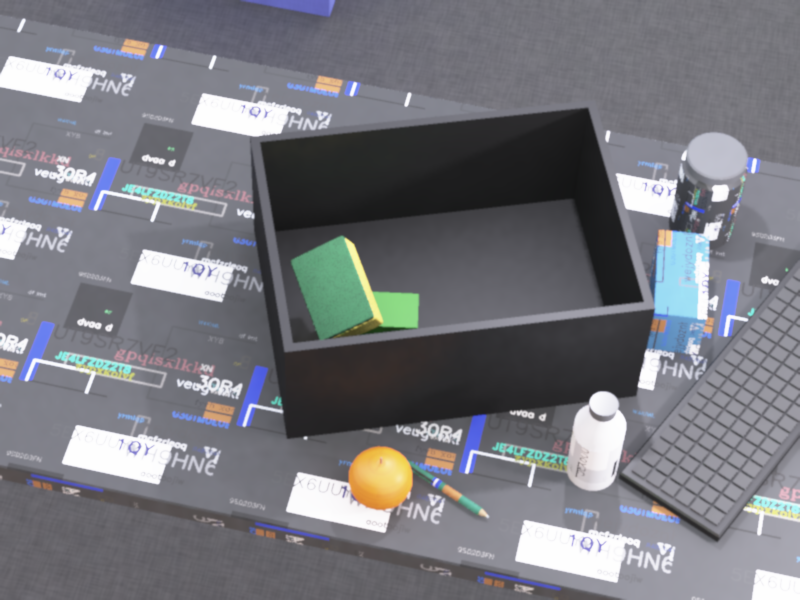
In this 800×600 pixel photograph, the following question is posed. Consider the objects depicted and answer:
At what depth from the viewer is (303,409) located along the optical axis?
7.530 ft

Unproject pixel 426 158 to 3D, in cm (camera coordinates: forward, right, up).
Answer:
(244.2, 3.1, 16.4)

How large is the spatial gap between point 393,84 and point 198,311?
1507 millimetres

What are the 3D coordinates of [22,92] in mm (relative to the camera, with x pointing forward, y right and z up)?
(2628, -472, 260)

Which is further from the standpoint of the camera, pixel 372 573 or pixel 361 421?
pixel 372 573

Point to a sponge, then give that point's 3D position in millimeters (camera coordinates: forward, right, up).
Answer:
[336, 290], at (2320, -70, 10)

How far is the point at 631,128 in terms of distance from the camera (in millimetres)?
3824

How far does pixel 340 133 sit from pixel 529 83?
154.6 centimetres

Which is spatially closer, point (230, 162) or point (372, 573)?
point (230, 162)

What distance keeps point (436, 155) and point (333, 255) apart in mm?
199

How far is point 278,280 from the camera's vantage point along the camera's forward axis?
225.6 cm

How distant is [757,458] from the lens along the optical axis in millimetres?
2322

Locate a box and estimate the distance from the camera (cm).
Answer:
(679, 291), 238.6 cm

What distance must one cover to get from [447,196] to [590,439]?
41.0 cm

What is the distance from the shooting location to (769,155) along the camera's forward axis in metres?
3.796

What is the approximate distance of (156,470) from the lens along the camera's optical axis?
230.9 cm

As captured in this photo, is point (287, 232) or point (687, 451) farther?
point (287, 232)

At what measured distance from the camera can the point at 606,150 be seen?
93.62 inches

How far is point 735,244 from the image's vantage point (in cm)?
252.0
